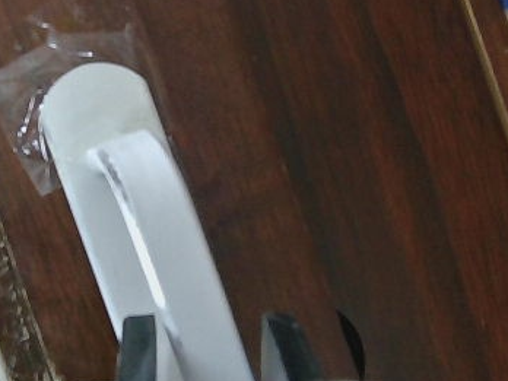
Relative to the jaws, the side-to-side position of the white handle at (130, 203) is 2 cm to the left.
